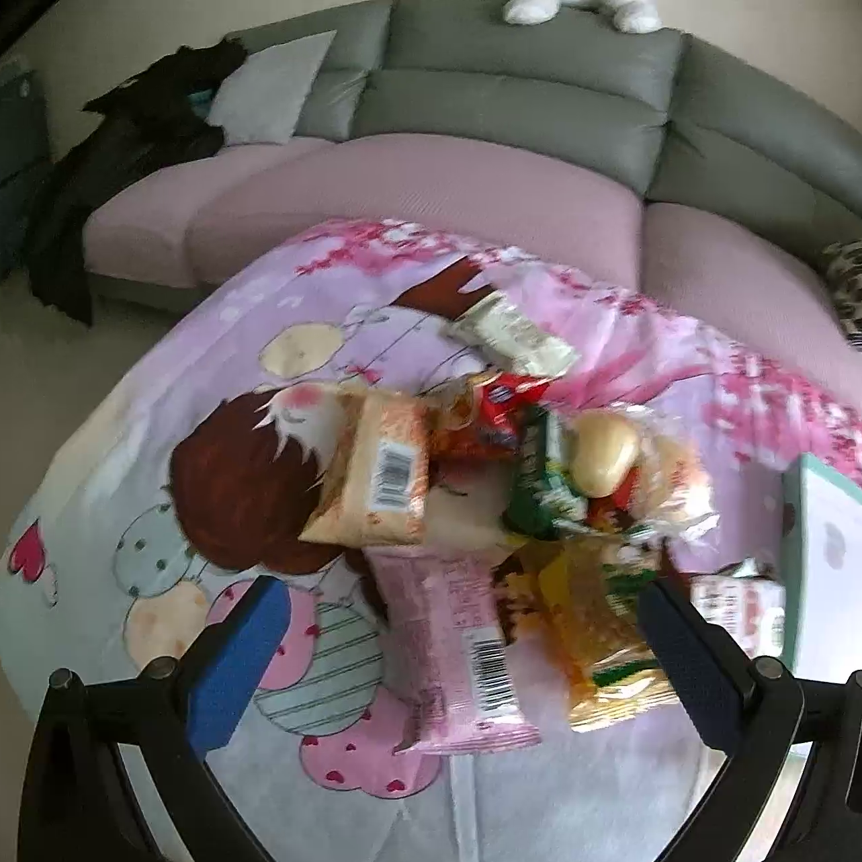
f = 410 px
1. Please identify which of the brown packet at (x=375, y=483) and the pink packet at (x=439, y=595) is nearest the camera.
I'd say the pink packet.
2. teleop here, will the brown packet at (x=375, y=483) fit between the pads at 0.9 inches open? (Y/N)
N
